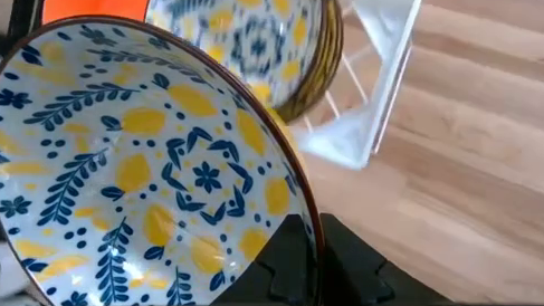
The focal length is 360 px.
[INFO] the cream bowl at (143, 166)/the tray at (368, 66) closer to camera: The cream bowl.
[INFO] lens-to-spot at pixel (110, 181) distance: 15.9 centimetres.
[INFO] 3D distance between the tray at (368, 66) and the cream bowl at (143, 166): 33.1 centimetres.
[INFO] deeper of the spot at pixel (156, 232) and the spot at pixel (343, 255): The spot at pixel (156, 232).
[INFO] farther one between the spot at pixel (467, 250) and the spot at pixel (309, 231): The spot at pixel (467, 250).
